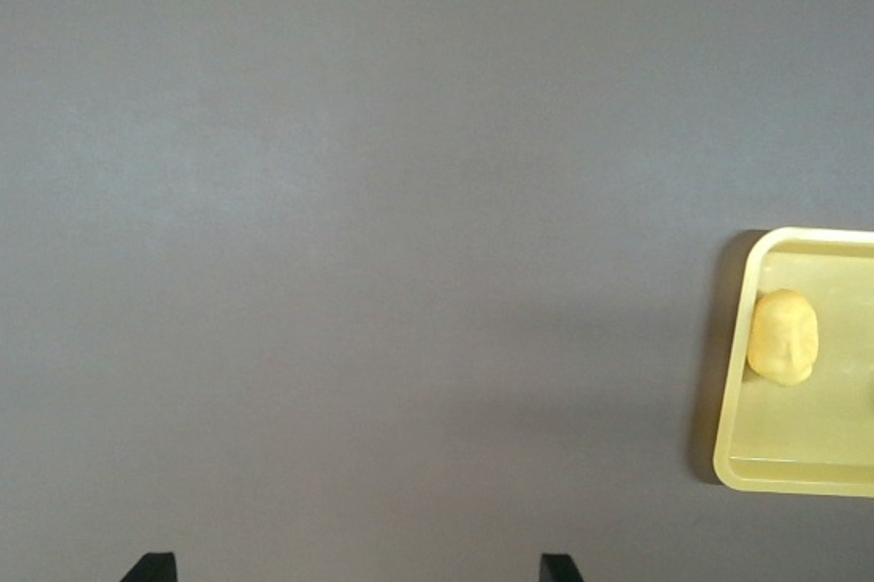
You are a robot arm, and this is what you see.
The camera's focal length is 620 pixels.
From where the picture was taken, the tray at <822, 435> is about 63 centimetres away.
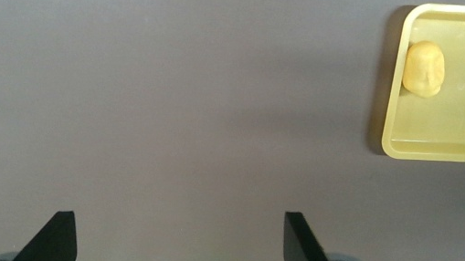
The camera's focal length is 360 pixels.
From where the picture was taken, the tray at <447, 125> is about 62 centimetres away.
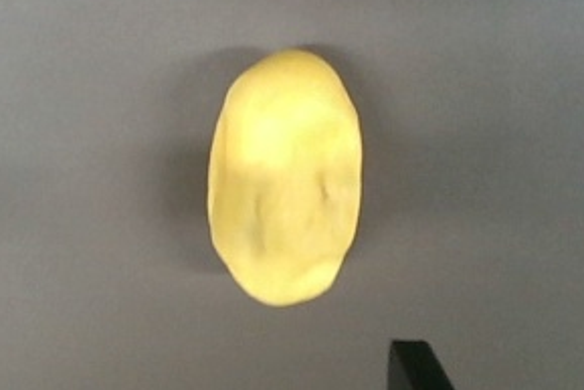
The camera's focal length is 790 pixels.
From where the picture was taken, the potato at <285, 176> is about 26 centimetres away.
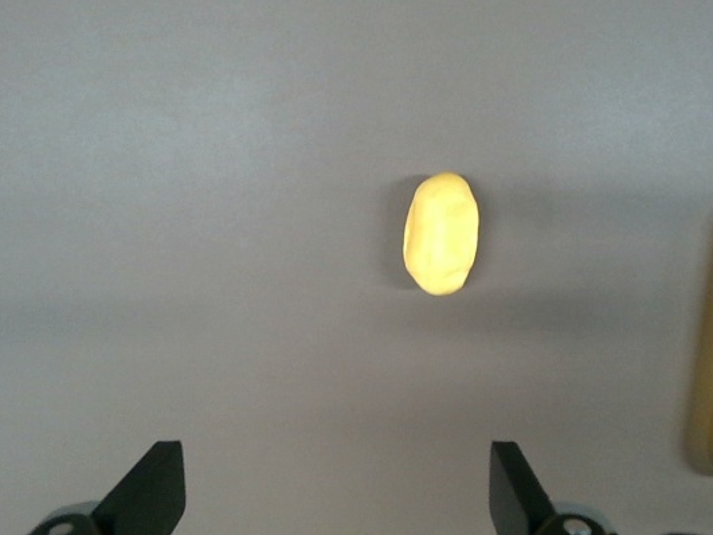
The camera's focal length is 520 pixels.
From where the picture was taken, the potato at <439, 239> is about 38 centimetres away.
